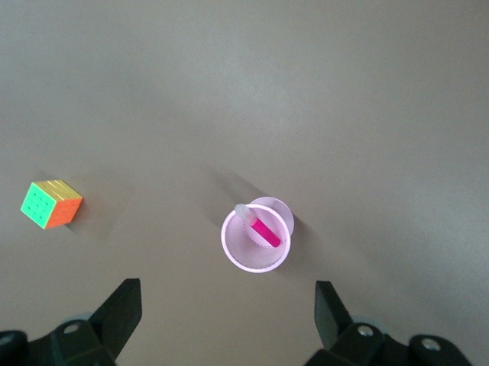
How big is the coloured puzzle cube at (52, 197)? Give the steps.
Real span ≈ 9.1 cm
Edges: (39, 225), (62, 180)
Span in the image = √((62 - 39)² + (225 - 180)²) = 51 px
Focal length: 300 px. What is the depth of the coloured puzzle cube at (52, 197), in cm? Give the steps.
Depth = focal length × real span / span in the image = 300 × 9.1 / 51 = 53.5 cm
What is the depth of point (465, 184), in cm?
39.6
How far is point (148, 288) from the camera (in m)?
0.537
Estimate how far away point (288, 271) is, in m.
0.470
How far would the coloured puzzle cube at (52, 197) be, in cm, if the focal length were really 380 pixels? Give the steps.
Depth = focal length × real span / span in the image = 380 × 9.1 / 51 = 67.8 cm
